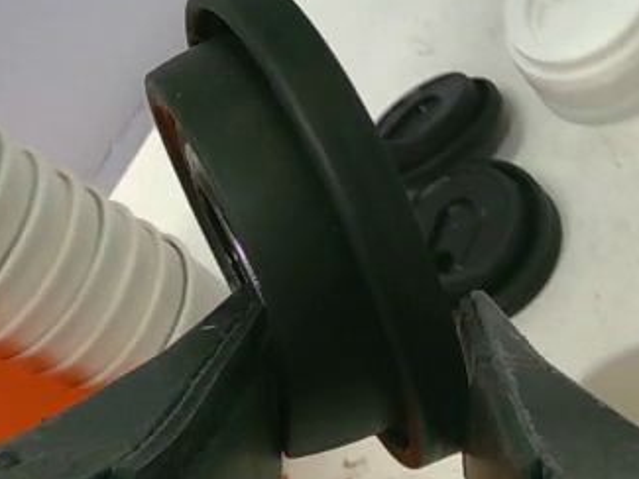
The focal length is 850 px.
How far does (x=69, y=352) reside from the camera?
0.36 m

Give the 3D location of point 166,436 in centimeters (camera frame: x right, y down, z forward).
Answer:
(-1.5, 1.9, 8.5)

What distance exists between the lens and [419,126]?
0.45 m

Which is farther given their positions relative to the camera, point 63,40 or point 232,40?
point 63,40

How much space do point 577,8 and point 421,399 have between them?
335 millimetres

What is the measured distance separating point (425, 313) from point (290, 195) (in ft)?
0.08

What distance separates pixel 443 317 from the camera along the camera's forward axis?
0.12 m

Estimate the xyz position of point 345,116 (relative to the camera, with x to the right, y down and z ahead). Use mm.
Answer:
(4, -17, 114)

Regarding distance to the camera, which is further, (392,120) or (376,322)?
(392,120)

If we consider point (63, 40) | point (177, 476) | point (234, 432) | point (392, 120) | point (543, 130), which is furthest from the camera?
point (63, 40)

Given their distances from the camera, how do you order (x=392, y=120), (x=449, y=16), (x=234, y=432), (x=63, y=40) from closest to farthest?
(x=234, y=432)
(x=392, y=120)
(x=449, y=16)
(x=63, y=40)

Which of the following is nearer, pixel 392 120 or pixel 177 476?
pixel 177 476

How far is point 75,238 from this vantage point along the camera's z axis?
1.156ft

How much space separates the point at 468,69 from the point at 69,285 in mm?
276

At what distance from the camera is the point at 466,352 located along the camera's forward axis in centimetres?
12.3

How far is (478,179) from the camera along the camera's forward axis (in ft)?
1.39

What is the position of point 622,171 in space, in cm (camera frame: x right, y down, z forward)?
(15.0, -3.4, 40.9)

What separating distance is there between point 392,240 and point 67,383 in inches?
11.42

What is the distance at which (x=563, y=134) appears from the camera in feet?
1.45

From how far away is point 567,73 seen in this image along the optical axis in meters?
0.40

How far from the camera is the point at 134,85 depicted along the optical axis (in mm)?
712

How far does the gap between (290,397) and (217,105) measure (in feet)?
0.14

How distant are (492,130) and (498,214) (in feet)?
0.19
